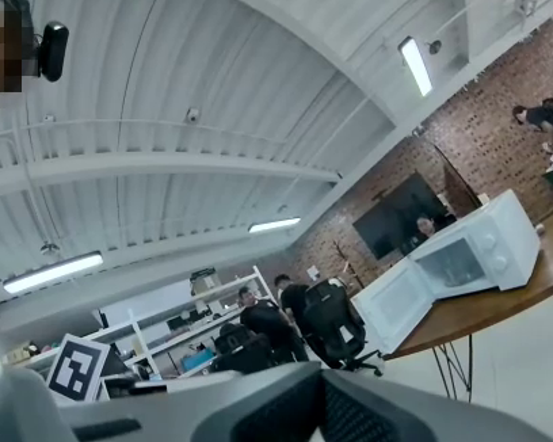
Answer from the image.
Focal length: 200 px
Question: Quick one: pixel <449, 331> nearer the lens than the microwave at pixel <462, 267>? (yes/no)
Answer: yes

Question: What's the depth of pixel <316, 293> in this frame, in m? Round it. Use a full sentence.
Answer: Pixel <316, 293> is at a depth of 1.87 m.

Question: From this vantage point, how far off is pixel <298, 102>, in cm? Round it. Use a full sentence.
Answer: The camera is separated from pixel <298, 102> by 229 cm.

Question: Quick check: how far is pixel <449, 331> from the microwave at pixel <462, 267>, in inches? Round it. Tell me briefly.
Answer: Straight-line distance, pixel <449, 331> to the microwave at pixel <462, 267>: 11 in.

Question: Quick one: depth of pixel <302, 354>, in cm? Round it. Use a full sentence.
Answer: The estimated depth of pixel <302, 354> from the camera is 246 cm.

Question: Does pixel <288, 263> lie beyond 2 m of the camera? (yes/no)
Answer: yes

